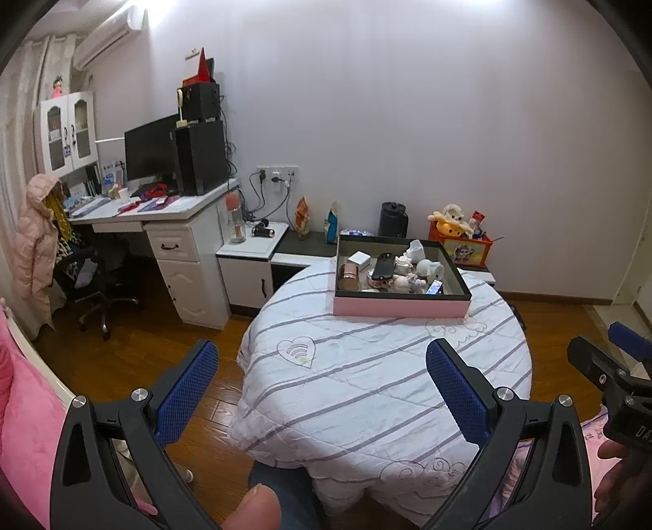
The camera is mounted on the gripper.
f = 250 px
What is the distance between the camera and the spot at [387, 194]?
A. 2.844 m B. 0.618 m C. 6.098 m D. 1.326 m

D

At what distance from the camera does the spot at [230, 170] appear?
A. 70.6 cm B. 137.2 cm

B

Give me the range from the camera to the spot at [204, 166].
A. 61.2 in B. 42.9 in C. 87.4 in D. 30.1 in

B

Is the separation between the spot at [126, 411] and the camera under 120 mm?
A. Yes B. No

A

